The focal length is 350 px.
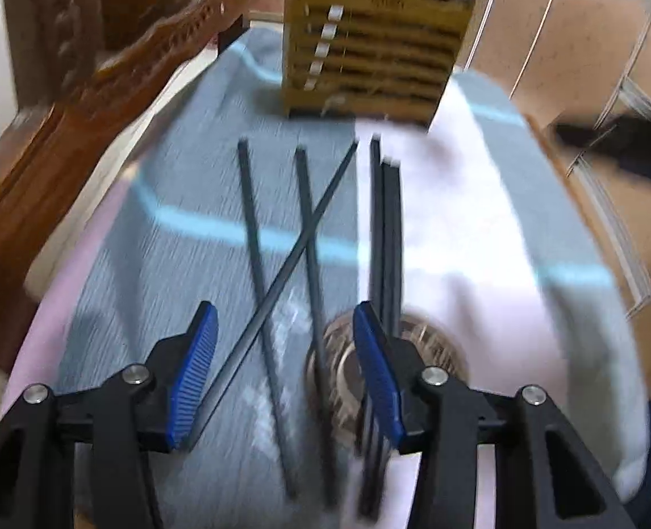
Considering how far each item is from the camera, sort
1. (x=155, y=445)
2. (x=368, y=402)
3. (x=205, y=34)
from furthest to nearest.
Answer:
(x=205, y=34)
(x=368, y=402)
(x=155, y=445)

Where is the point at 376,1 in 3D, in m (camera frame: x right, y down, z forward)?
(0.042, -0.181, 0.193)

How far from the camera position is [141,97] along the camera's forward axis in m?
0.159

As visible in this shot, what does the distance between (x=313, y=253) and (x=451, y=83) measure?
302 mm

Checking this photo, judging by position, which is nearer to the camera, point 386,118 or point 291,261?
point 291,261

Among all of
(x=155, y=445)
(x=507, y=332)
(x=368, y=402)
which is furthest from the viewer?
(x=507, y=332)

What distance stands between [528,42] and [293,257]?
1158mm

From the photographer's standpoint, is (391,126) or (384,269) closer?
(384,269)

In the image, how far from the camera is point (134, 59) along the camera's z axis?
144 mm

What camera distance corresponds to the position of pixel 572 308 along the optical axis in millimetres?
203

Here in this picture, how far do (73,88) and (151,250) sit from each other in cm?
10.1

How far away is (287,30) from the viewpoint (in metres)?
0.219

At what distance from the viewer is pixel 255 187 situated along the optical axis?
22.9 cm

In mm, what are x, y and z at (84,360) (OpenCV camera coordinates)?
(-100, 45, 119)

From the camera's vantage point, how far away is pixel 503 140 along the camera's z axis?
30.6 cm

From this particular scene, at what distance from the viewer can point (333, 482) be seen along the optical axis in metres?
0.136

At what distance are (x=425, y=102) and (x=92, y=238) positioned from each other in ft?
0.912

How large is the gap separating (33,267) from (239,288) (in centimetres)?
10.7

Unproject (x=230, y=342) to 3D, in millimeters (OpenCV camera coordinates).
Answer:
(-46, 39, 166)

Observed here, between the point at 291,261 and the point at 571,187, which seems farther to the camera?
the point at 571,187

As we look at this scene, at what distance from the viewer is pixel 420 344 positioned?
180mm

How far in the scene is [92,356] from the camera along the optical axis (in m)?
0.121

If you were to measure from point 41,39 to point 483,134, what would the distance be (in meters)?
0.355
